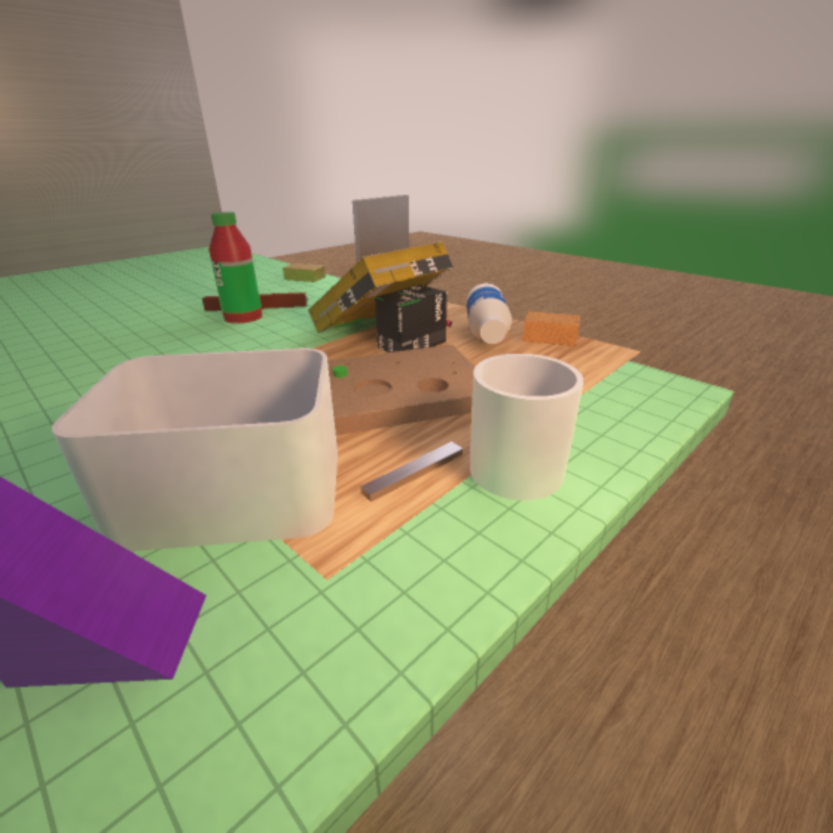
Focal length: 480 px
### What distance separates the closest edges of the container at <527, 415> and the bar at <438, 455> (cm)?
0.9

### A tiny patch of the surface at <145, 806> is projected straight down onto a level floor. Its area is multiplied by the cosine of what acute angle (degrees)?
0

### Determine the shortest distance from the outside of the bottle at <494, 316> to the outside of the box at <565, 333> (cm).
1.6

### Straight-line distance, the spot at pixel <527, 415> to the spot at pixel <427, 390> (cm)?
18.6

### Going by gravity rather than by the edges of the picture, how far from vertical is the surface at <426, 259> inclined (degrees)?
34

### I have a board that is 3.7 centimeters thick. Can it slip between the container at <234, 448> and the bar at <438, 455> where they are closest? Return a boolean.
false

